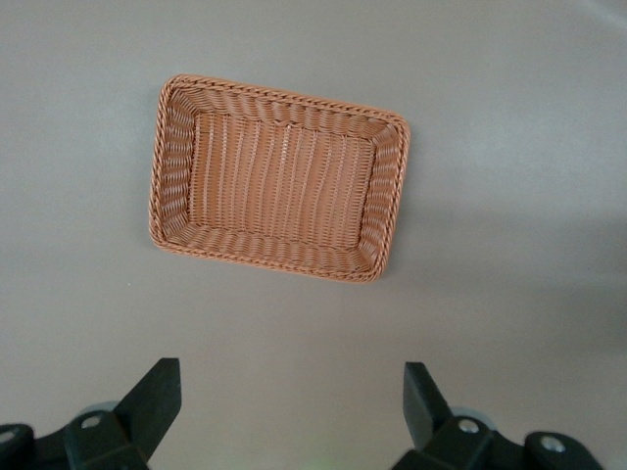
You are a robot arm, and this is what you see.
- Need to know: does aligning with the brown basket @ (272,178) require a leftward move of the jaws? (Y/N)
- Y.
- Homework: in the wrist camera image, how far above or below the gripper axis is the brown basket? Report lengths in centimetres. Answer in a sentence.
- According to the wrist camera, the brown basket sits relative to the claw's center line at 11.8 cm up.
